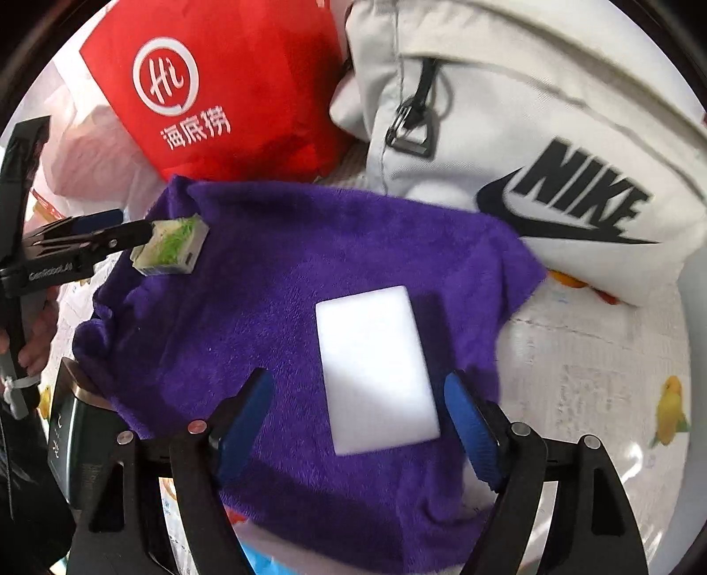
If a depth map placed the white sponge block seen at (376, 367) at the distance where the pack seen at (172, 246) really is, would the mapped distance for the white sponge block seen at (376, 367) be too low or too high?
too high
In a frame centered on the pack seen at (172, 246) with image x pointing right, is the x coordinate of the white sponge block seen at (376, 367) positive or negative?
positive
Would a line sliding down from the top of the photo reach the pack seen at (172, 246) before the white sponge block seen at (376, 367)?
yes
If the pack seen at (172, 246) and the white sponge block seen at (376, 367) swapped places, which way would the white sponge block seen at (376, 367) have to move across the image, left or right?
left
